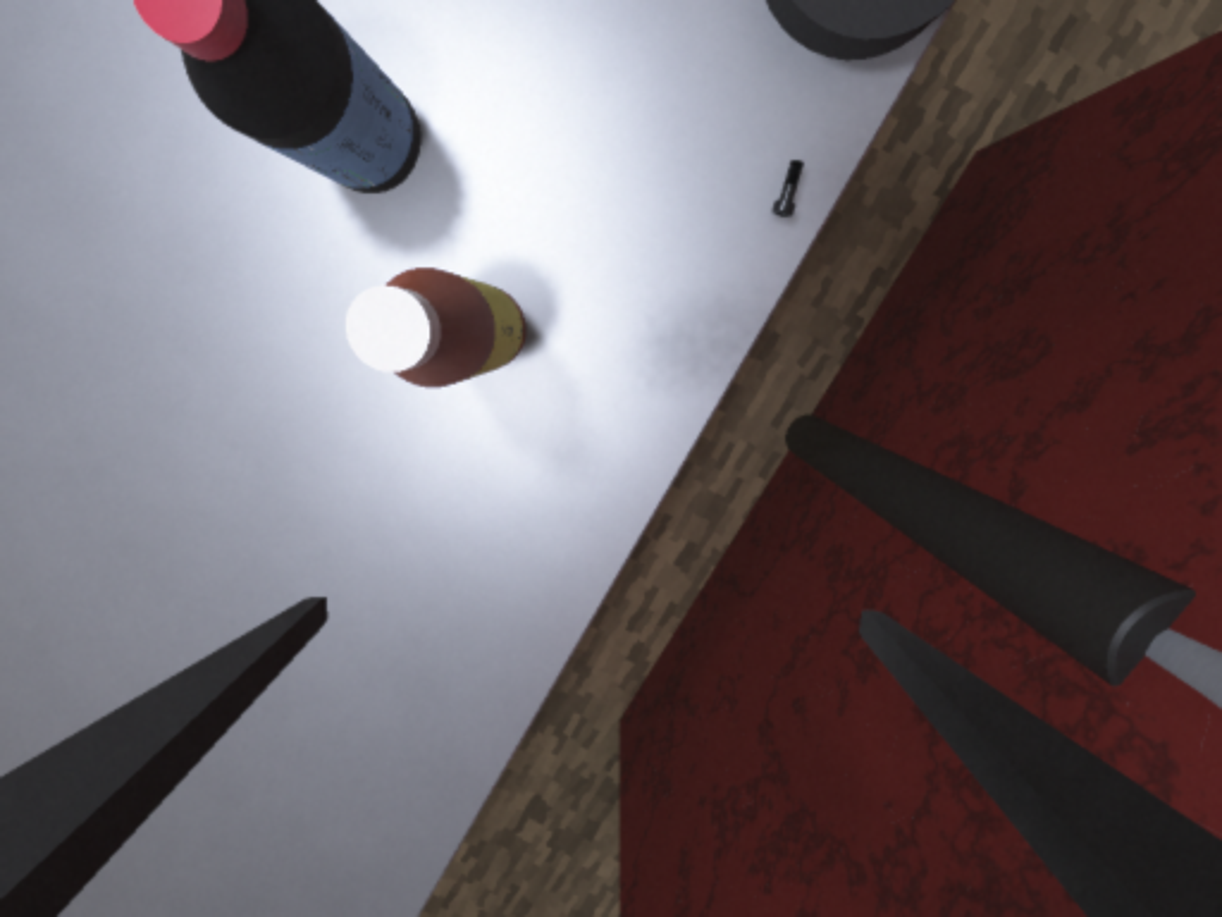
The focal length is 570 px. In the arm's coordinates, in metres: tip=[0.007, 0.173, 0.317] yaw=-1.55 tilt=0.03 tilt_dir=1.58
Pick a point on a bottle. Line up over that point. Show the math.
Bottle: at (457, 328)
Where the gripper would land: (613, 405)
Offset right in the picture ≈ -0.063 m
Offset up in the picture ≈ 0.045 m
Picture right, in the arm's axes = (cos(yaw), sin(yaw)) = (cos(-1.55), sin(-1.55)) = (0.021, -1.000)
Picture up, in the arm's axes = (-sin(yaw), cos(yaw)) = (1.000, 0.021)
Move = offset right * picture right + offset up * picture up = -0.063 * (0.021, -1.000) + 0.045 * (1.000, 0.021) = (0.044, 0.064) m
New position = tip + move = (0.007, 0.173) + (0.044, 0.064) = (0.051, 0.237) m
Distance to move = sqrt(0.044^2 + 0.064^2) = 0.078 m
Lined up before the move (within 0.02 m)? 0.078 >= 0.02, so no
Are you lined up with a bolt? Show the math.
Bolt: at (788, 189)
Where the gripper would land: (613, 405)
Offset right in the picture ≈ 0.095 m
Offset up in the picture ≈ 0.125 m
Picture right, in the arm's axes = (cos(yaw), sin(yaw)) = (cos(-1.55), sin(-1.55)) = (0.021, -1.000)
Picture up, in the arm's axes = (-sin(yaw), cos(yaw)) = (1.000, 0.021)
Move = offset right * picture right + offset up * picture up = 0.095 * (0.021, -1.000) + 0.125 * (1.000, 0.021) = (0.127, -0.092) m
New position = tip + move = (0.007, 0.173) + (0.127, -0.092) = (0.134, 0.081) m
Distance to move = sqrt(0.127^2 + (-0.092)^2) = 0.157 m
Lined up (within 0.02 m)? 0.157 >= 0.02, so no
